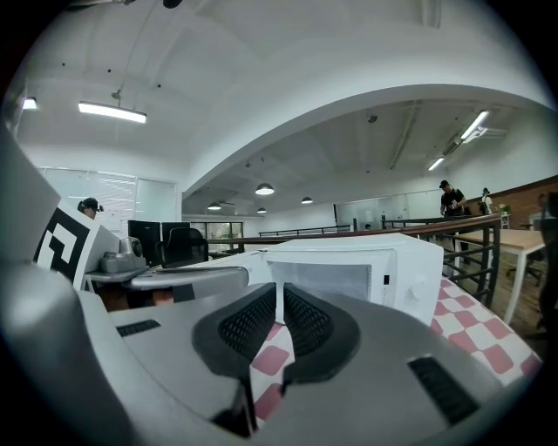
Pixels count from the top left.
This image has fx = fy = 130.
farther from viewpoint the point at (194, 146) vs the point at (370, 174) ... point at (370, 174)
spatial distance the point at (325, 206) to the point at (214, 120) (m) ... 4.41
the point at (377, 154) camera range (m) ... 3.18
